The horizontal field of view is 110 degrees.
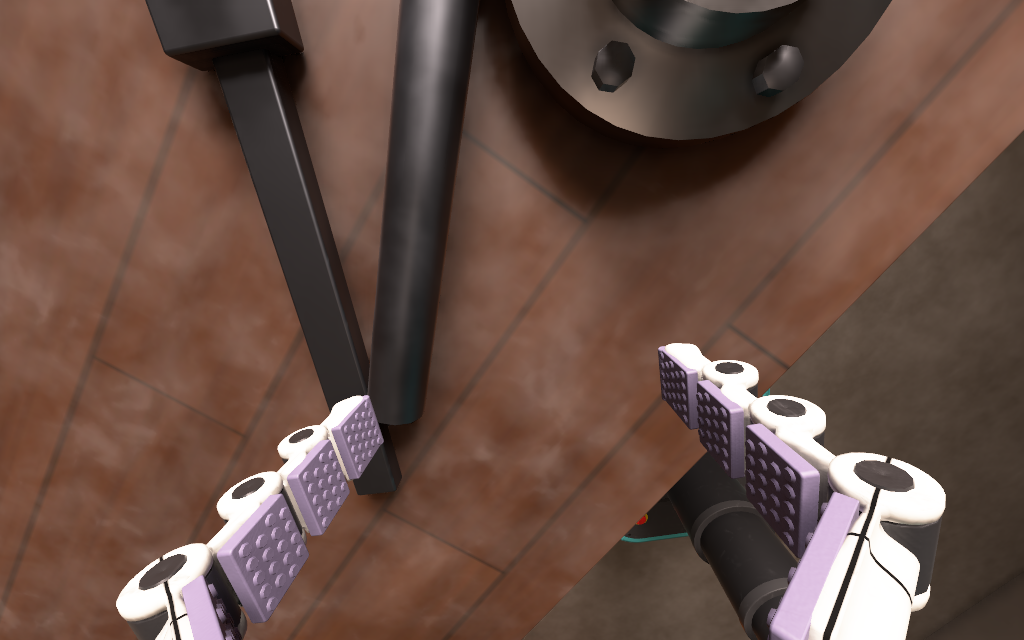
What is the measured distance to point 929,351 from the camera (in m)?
1.131

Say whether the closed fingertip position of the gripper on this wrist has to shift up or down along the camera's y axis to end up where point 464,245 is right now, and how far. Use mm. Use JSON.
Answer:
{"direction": "up", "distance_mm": 71}

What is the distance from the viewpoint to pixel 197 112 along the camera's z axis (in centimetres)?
17.9

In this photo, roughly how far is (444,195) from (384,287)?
0.052m

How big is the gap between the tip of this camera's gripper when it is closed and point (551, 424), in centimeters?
9.0

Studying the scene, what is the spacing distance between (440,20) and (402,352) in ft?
0.462

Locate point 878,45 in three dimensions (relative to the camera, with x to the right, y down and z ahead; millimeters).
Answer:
(169, -126, 166)

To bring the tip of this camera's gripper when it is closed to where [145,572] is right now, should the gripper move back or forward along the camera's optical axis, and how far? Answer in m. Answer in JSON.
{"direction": "back", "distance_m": 0.070}

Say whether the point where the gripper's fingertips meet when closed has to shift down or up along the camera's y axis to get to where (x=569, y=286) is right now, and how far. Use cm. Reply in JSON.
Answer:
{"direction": "up", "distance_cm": 4.9}

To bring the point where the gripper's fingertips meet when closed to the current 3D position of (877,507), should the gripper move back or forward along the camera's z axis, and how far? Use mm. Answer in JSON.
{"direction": "back", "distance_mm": 86}

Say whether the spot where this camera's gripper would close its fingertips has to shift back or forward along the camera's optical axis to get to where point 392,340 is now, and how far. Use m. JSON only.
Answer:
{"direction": "forward", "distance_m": 0.032}

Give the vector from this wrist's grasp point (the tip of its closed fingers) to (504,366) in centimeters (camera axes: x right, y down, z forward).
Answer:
(-0.5, -0.3, 6.9)

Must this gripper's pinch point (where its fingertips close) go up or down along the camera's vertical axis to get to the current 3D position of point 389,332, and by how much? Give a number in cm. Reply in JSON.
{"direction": "up", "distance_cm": 2.5}

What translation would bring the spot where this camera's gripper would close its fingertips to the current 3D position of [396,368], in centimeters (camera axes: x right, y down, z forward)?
(-5.9, -0.6, 3.6)

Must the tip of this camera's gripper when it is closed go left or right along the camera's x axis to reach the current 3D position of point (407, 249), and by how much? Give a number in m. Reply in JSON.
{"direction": "left", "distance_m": 0.049}

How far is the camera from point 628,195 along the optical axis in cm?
18.7

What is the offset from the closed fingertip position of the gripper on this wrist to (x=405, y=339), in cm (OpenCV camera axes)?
(-5.3, -2.1, 3.2)

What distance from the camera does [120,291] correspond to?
20.6cm

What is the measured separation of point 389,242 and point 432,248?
0.020 metres

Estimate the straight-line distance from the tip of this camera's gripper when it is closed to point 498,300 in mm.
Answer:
71
